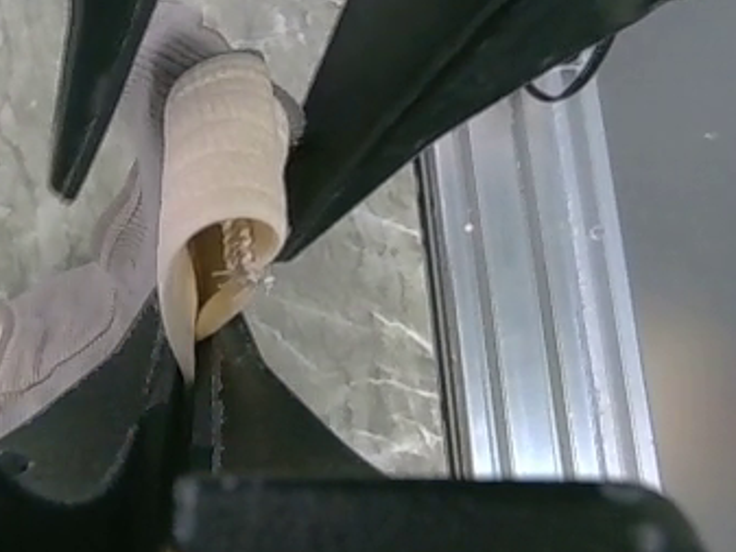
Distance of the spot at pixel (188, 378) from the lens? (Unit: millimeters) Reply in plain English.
Close to 103 millimeters.
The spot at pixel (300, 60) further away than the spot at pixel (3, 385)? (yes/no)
Yes
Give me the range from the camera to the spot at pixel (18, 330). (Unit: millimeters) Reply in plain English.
Somewhere near 349 millimeters.
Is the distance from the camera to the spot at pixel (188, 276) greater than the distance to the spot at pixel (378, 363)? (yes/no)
No
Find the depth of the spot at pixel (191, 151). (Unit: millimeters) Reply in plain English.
105 millimeters.
